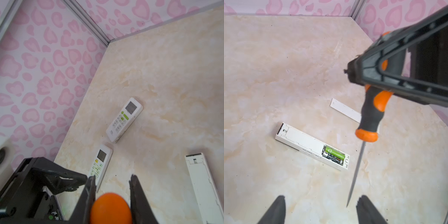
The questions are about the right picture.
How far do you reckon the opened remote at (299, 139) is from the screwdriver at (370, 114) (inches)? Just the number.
7.2
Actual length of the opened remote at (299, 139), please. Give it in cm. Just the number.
15.1
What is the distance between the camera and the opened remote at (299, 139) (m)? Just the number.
0.274
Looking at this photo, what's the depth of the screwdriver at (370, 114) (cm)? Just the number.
11.6
